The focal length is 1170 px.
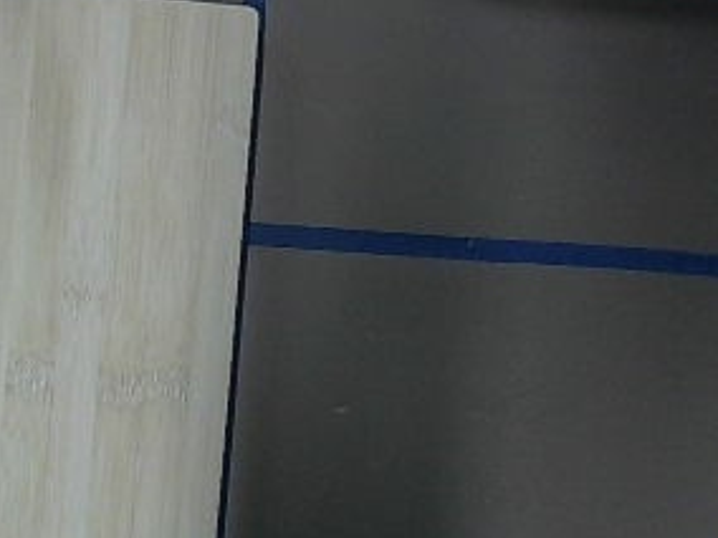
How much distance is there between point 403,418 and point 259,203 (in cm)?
11.3

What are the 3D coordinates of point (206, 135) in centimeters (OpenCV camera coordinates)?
(-6.4, -5.6, 48.6)

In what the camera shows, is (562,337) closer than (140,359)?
No

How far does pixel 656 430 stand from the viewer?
0.532 meters

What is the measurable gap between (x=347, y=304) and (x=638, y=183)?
13.7 centimetres

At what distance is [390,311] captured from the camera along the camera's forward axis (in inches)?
20.18

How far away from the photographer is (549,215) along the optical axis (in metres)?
0.519

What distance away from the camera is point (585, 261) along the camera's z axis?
20.60 inches

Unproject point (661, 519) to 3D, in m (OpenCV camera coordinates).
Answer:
(0.132, 0.111, 0.535)

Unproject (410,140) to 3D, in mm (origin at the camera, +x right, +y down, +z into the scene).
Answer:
(22, -56, 510)

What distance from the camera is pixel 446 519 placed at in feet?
1.712

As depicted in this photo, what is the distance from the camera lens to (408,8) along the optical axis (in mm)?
506

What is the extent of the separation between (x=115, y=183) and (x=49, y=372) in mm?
84

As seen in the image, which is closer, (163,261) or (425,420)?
(163,261)

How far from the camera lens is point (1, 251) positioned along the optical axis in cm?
47.5

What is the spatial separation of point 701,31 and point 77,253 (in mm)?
286

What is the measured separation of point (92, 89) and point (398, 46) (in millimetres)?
132

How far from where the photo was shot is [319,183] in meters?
0.505

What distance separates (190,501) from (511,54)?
9.31 inches

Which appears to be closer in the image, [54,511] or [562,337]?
[54,511]

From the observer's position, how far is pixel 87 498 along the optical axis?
19.14 inches
